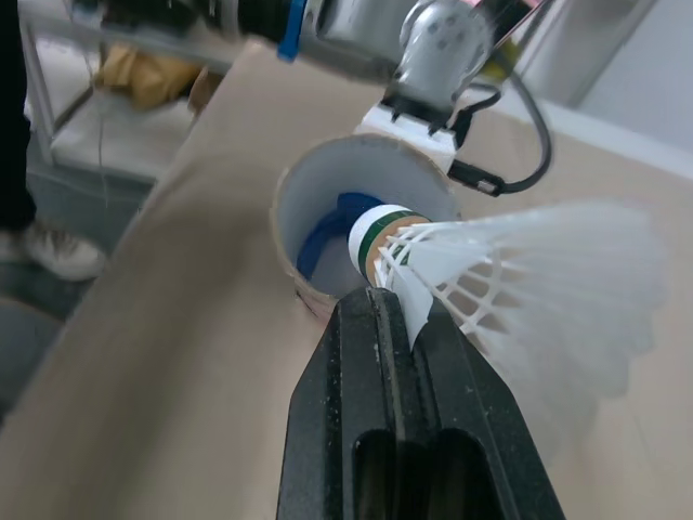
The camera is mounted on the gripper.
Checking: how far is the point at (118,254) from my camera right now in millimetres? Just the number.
270
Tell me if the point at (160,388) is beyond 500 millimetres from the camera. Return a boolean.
False
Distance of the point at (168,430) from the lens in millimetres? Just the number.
210
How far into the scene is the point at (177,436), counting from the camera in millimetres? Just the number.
210
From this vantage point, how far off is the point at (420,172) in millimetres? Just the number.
200
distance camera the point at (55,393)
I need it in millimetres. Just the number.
207
